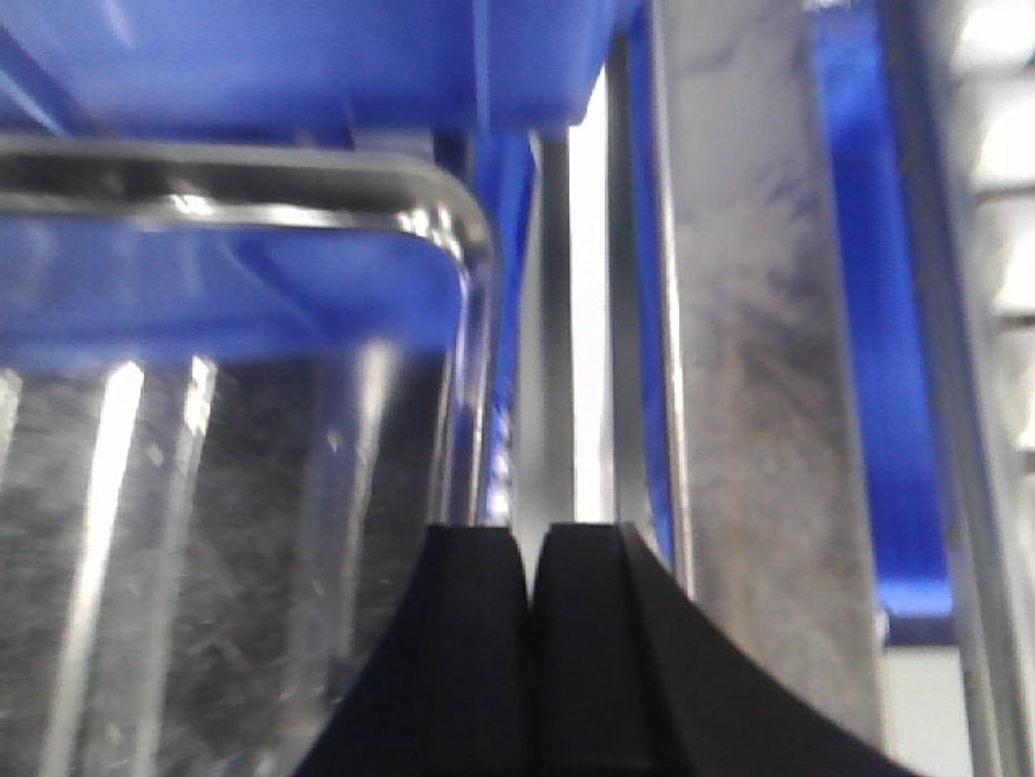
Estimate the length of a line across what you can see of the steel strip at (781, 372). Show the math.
True size ~ 3.9 cm
Opposite edges: (682, 381), (850, 366)
Size in the image = sqrt((850 - 682)**2 + (381 - 366)**2) = 169 px
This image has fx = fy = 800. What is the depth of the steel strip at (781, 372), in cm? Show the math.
Distance from the camera = focal length * true size / size in the image = 800 * 3.9 / 169 = 18.5 cm
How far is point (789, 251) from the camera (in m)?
0.202
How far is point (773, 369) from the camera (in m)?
0.193
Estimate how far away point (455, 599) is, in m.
0.094
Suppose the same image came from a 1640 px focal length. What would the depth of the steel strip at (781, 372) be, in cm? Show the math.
Distance from the camera = focal length * true size / size in the image = 1640 * 3.9 / 169 = 37.8 cm
